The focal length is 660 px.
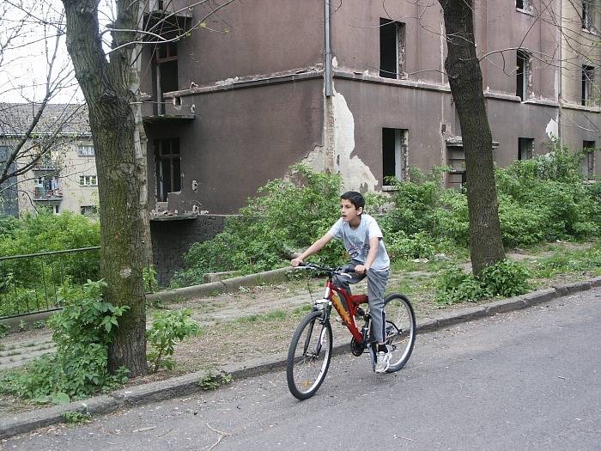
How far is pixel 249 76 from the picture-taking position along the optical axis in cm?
1862

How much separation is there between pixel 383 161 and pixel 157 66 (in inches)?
321

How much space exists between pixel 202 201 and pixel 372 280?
14469mm

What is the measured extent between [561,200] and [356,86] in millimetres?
6455

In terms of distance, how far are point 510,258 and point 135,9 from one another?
9509 mm

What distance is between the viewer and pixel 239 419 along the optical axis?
213 inches

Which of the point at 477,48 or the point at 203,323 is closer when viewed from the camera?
the point at 203,323

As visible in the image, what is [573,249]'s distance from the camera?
52.7ft

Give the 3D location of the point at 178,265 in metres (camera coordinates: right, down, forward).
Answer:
(-3.88, 1.25, 20.95)

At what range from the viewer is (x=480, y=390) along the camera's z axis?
19.4ft

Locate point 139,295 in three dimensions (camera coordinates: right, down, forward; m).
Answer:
(-1.52, 0.65, 6.23)

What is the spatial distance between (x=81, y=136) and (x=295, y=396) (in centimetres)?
1016

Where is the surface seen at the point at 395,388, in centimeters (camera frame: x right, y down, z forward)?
(87, 150, 609)

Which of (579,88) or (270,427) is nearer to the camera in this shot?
(270,427)

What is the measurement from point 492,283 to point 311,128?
8.40 meters

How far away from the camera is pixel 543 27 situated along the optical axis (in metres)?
24.5

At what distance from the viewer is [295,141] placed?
57.7 ft

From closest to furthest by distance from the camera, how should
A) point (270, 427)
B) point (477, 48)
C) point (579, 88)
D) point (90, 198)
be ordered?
point (270, 427) < point (477, 48) < point (579, 88) < point (90, 198)

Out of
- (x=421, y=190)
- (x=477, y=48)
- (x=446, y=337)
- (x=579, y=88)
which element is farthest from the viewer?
(x=579, y=88)

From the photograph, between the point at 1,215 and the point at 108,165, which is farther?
the point at 1,215

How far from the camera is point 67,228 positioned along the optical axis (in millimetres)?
15336

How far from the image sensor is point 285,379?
21.5ft

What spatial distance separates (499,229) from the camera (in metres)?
10.2
